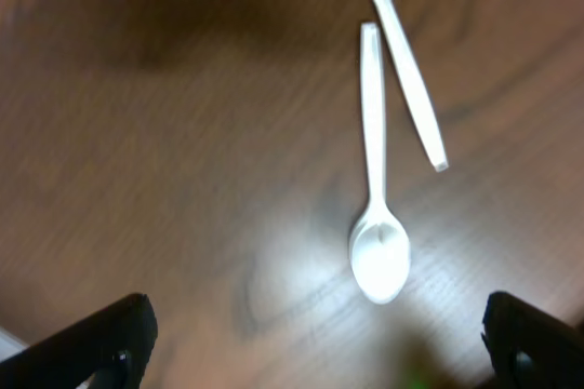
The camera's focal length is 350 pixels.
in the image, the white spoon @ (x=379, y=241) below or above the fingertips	above
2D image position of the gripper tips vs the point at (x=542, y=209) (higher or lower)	lower
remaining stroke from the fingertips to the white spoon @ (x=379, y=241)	118 millimeters
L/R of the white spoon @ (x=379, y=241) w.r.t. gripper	right
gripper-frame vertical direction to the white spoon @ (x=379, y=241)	down
